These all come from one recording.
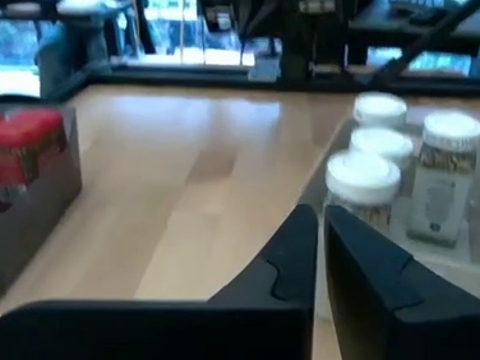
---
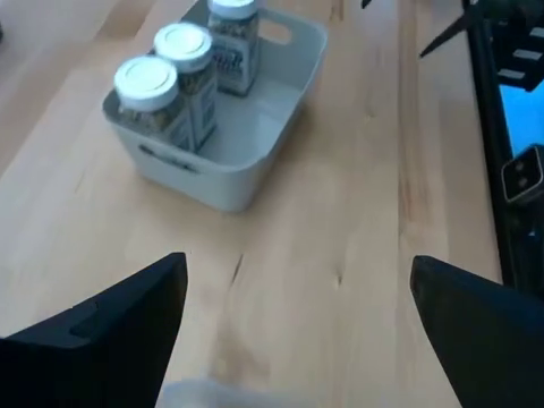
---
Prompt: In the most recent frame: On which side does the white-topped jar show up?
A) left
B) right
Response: A)

